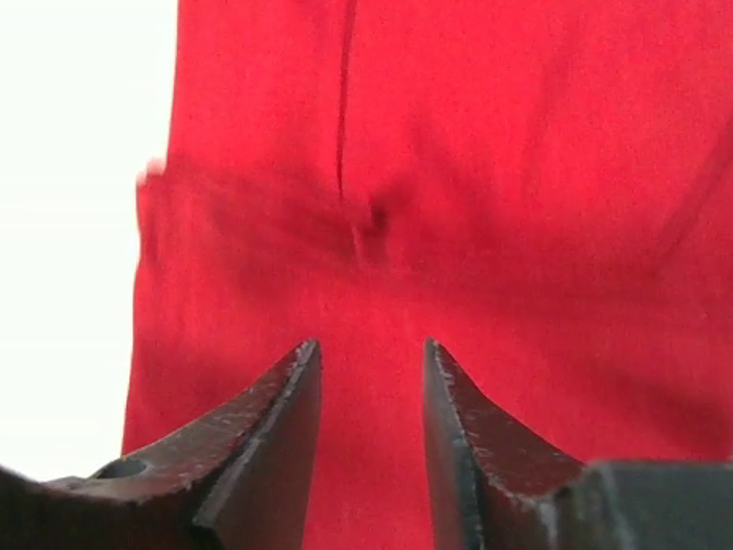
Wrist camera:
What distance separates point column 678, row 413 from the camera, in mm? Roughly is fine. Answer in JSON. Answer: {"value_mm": 191}
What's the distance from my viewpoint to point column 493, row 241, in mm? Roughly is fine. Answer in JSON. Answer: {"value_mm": 213}
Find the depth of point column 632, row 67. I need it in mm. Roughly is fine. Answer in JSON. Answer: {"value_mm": 192}
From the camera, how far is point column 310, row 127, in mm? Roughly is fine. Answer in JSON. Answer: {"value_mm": 250}
